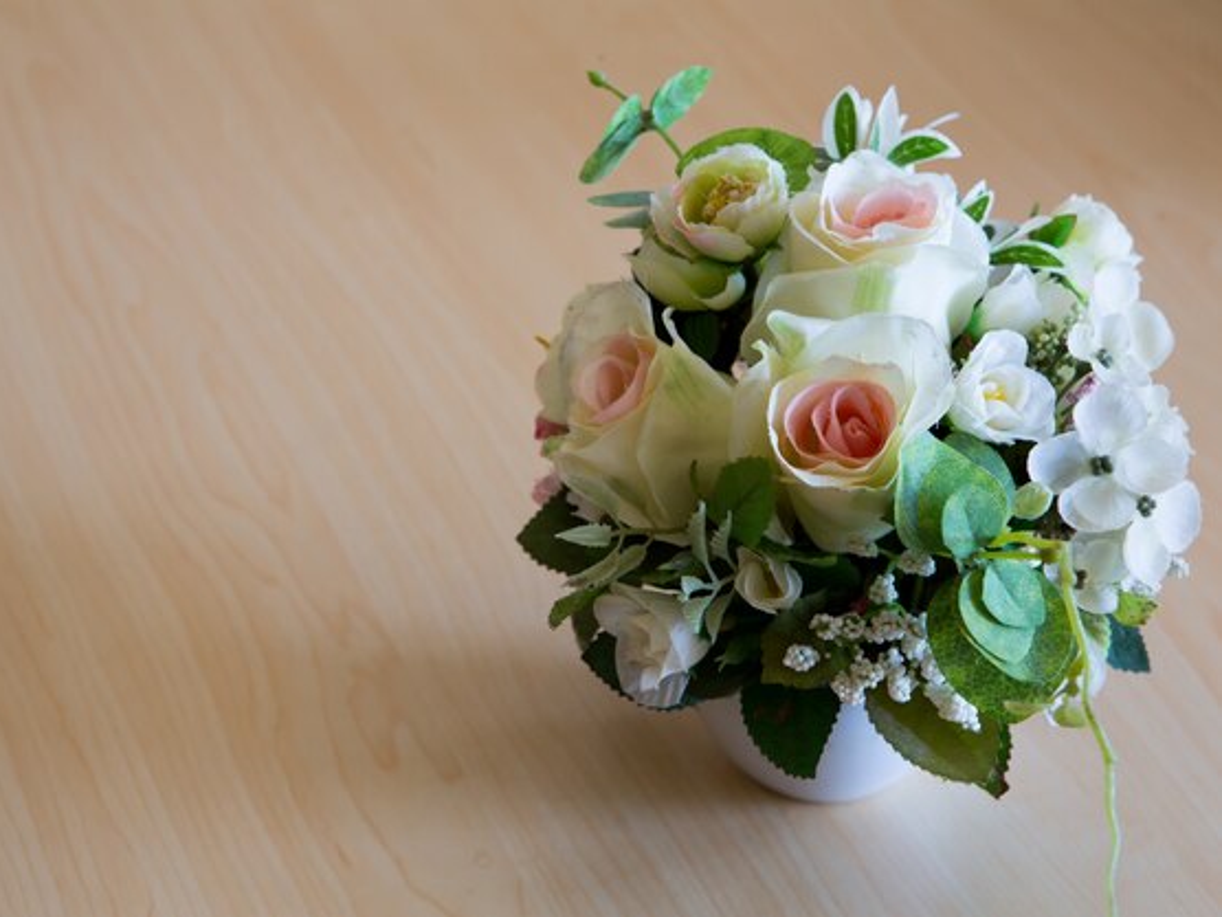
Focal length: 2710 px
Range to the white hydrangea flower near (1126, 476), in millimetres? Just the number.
736
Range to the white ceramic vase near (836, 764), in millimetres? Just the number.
820
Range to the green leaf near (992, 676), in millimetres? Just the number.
726
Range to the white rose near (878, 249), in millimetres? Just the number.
735
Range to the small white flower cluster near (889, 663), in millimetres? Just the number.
741
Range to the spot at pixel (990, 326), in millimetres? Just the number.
761
